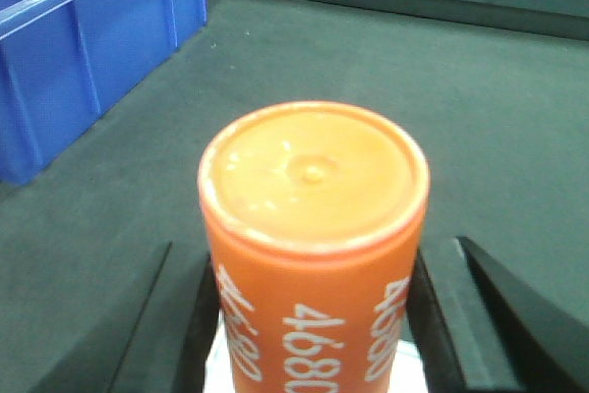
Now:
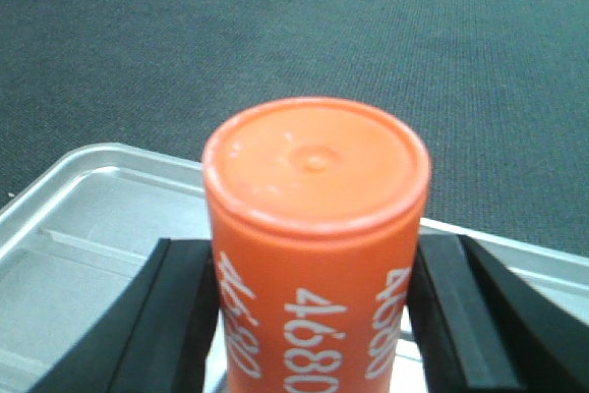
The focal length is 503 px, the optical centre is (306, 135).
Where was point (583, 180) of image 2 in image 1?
hidden
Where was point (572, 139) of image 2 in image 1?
hidden
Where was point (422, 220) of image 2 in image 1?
hidden
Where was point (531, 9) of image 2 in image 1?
[492, 139]
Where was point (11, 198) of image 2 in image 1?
hidden
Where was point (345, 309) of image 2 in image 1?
moved
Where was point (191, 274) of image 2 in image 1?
on the gripper
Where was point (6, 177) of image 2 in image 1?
hidden
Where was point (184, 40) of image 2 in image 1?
hidden
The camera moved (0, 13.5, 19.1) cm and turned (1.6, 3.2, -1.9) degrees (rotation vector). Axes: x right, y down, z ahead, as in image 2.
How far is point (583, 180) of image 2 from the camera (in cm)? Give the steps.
Same point in image 1: hidden, so can't triangulate
Estimated depth ≈ 23.6 cm
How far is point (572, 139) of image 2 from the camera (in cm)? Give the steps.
Same point in image 1: hidden, so can't triangulate
Estimated depth ≈ 26.4 cm
